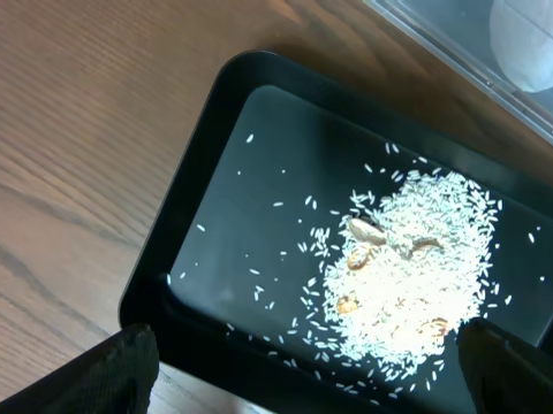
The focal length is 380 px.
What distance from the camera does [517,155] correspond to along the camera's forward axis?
232 mm

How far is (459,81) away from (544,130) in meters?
0.062

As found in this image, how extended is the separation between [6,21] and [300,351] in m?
0.292

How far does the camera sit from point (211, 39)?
245 millimetres

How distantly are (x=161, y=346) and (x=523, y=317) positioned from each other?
0.784 feet

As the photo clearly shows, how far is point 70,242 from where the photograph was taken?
0.266 meters

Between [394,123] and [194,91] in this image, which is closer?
[394,123]

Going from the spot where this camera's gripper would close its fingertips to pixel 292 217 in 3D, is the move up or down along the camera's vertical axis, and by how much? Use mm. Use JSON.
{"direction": "up", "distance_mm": 27}

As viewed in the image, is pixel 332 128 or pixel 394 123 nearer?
pixel 394 123

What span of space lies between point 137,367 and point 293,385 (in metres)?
0.180

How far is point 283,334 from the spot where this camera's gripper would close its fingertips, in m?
0.169

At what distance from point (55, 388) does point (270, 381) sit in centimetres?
19.7

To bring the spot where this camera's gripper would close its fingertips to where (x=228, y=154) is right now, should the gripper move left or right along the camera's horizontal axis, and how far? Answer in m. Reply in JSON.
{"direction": "left", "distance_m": 0.037}

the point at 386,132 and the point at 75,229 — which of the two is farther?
the point at 75,229

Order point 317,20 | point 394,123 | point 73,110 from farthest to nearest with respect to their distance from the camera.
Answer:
point 73,110 > point 317,20 > point 394,123

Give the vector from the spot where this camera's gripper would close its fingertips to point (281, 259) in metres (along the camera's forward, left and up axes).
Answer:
(0.156, 0.002, -0.001)

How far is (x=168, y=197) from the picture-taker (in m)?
0.217

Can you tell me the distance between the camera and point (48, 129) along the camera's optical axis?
10.24 inches

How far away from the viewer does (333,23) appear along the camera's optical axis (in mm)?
237

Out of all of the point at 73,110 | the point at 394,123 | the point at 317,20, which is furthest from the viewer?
the point at 73,110

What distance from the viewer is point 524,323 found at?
0.240m

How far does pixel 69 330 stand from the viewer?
0.896 feet

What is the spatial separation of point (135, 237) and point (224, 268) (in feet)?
0.212

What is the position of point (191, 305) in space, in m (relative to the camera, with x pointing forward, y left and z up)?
(0.261, 0.057, -0.067)

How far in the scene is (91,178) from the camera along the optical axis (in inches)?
10.26

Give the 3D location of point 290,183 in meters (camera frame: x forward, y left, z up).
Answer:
(0.245, -0.010, 0.015)

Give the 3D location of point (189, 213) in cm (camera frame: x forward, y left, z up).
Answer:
(24.7, 5.6, -0.4)
